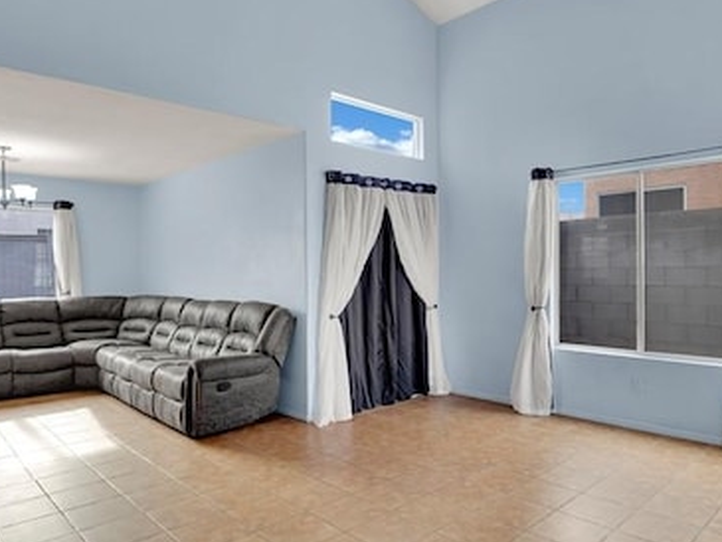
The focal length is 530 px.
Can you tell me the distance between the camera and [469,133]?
5.46 meters

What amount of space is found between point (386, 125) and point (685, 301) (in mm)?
3162

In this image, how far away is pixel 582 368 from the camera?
4590 mm

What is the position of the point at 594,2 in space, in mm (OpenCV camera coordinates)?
(2001, -2283, 4512)

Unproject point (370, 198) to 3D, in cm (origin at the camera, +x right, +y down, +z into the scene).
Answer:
(10, -67, 499)

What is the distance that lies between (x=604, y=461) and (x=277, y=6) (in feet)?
14.0

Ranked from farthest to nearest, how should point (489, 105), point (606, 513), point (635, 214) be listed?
1. point (489, 105)
2. point (635, 214)
3. point (606, 513)

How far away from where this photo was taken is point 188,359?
5324 mm

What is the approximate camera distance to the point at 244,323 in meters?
4.96

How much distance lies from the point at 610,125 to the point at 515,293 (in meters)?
1.70

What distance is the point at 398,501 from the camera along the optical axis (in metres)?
3.04

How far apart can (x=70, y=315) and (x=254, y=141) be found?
3.48m

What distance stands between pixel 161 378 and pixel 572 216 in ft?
12.8

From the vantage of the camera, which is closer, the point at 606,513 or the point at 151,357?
the point at 606,513

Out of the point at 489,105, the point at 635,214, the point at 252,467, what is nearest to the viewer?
the point at 252,467

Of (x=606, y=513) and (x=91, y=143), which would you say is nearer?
(x=606, y=513)

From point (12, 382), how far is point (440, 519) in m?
4.93

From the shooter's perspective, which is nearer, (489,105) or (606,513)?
(606,513)

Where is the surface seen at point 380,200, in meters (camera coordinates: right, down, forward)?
(0.20, -0.66, 5.07)

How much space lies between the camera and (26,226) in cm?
701

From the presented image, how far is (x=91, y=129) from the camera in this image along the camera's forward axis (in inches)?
180

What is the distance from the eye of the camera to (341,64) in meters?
4.89

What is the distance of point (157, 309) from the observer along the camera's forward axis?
638cm
